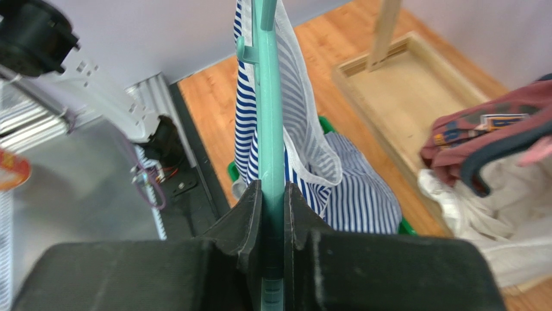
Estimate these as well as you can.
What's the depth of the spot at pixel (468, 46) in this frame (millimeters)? approximately 695 millimeters
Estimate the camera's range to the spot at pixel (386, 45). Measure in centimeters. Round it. approximately 67 centimeters
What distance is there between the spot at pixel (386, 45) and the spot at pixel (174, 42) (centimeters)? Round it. approximately 57 centimeters
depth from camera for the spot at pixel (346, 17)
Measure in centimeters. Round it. approximately 85 centimeters
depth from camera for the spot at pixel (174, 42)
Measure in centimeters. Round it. approximately 79 centimeters
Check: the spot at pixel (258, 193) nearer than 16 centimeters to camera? yep
